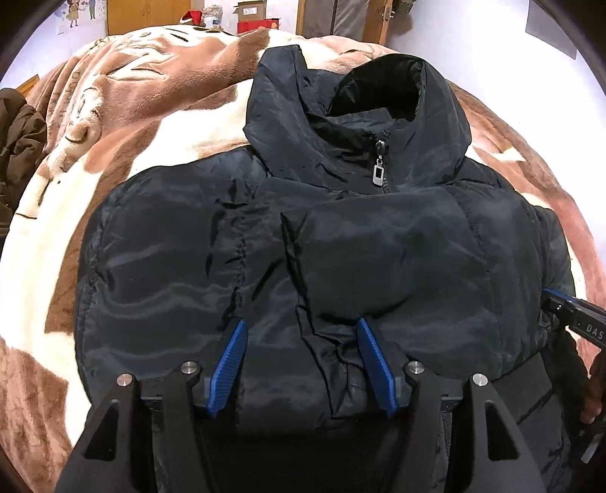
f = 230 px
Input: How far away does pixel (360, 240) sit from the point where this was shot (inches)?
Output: 4.2 inches
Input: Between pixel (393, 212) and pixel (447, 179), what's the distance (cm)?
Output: 12.3 centimetres
